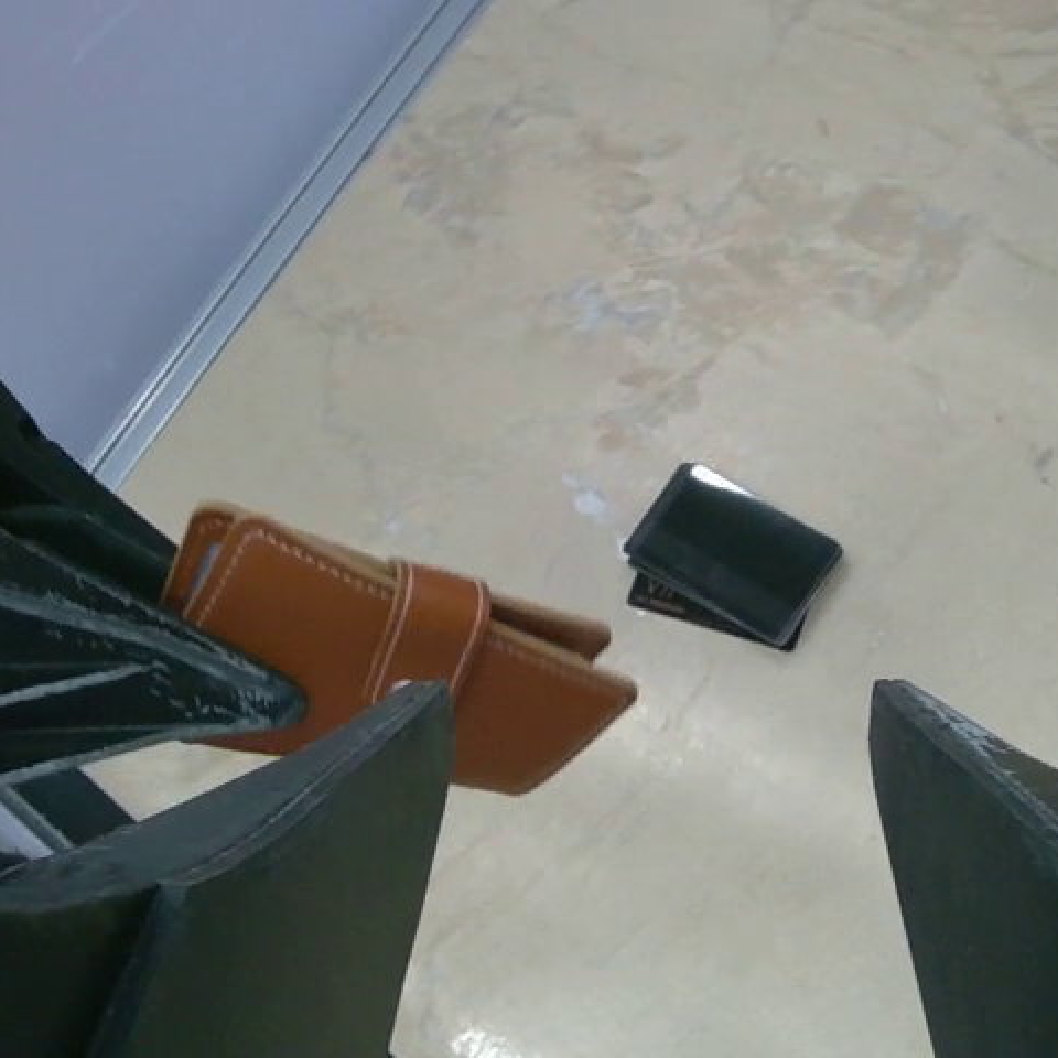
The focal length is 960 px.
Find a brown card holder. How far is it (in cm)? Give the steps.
Location: (360, 622)
Opposite edges: (180, 612), (593, 737)
Size in the image = sqrt((593 - 180)^2 + (737 - 612)^2) = 432 px
Actual size ≈ 10.2 cm
Distance = focal length * actual size / size in the image = 960 * 10.2 / 432 = 22.7 cm
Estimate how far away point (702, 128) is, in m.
0.565
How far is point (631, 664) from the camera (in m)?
0.448
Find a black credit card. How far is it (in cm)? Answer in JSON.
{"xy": [653, 596], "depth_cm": 45.7}
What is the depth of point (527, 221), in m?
0.574
